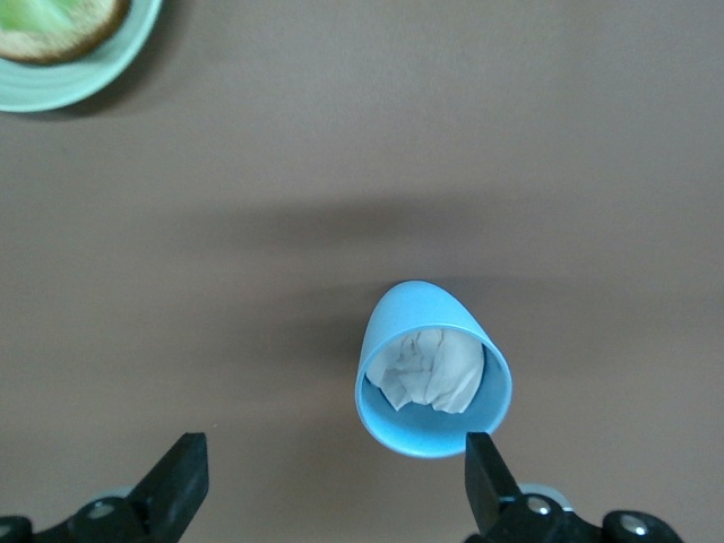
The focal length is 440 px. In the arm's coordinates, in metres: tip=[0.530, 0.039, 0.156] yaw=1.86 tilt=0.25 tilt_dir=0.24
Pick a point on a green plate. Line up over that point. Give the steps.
Green plate: at (31, 87)
Spot straight below the gripper: (353, 289)
Error right in the picture ≈ -0.187 m
Error up in the picture ≈ 0.137 m
Picture right, in the arm's axes = (cos(yaw), sin(yaw)) = (cos(1.86), sin(1.86)) = (-0.285, 0.958)
Picture up, in the arm's axes = (-sin(yaw), cos(yaw)) = (-0.958, -0.285)
Move = error right × picture right + error up × picture up = -0.187 × (-0.285, 0.958) + 0.137 × (-0.958, -0.285) = (-0.078, -0.218) m
Goal = tip + move = (0.530, 0.039) + (-0.078, -0.218) = (0.452, -0.179) m
Length of the move = √((-0.078)² + (-0.218)²) = 0.232 m
Lined up already (within 0.02 m)? 0.232 ≥ 0.02, so no
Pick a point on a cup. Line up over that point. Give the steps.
Cup: at (415, 430)
Spot straight below the gripper: (353, 289)
Error right in the picture ≈ 0.038 m
Error up in the picture ≈ -0.054 m
Picture right, in the arm's axes = (cos(yaw), sin(yaw)) = (cos(1.86), sin(1.86)) = (-0.285, 0.958)
Picture up, in the arm's axes = (-sin(yaw), cos(yaw)) = (-0.958, -0.285)
Move = error right × picture right + error up × picture up = 0.038 × (-0.285, 0.958) + (-0.054) × (-0.958, -0.285) = (0.041, 0.052) m
Goal = tip + move = (0.530, 0.039) + (0.041, 0.052) = (0.571, 0.091) m
Length of the move = √(0.041² + 0.052²) = 0.066 m
Lined up already (within 0.02 m)? 0.066 ≥ 0.02, so no
